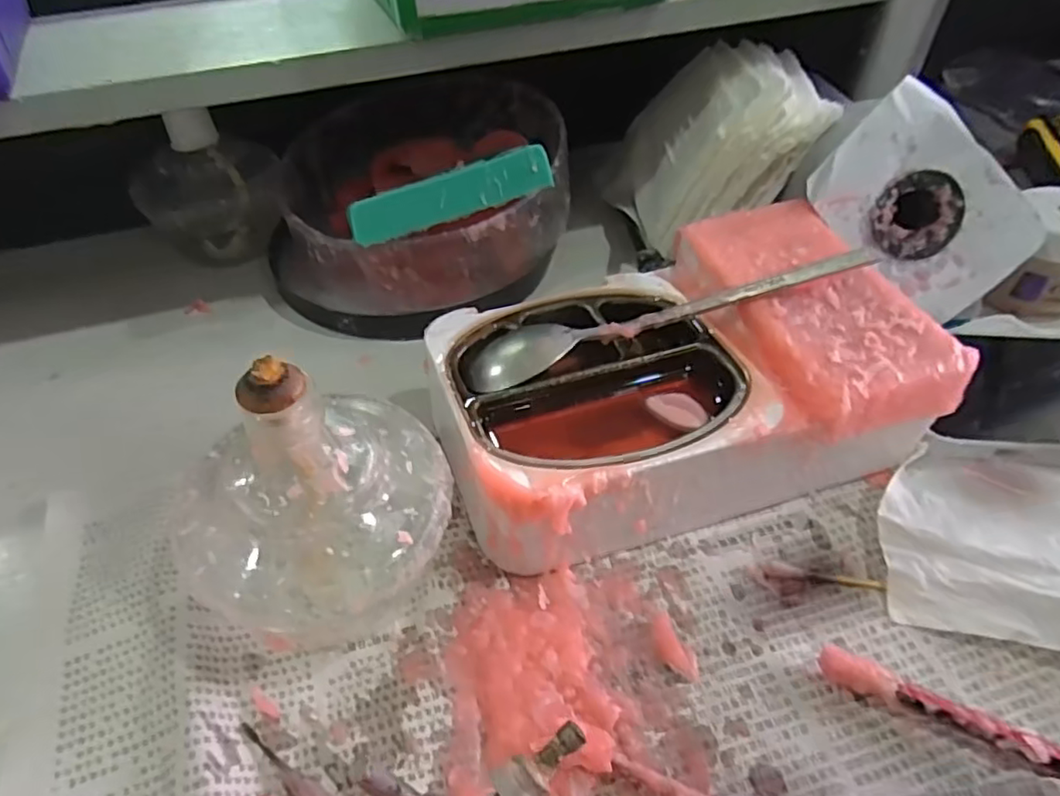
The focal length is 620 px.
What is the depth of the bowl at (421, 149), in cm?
40.0
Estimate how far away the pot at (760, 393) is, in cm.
26.4
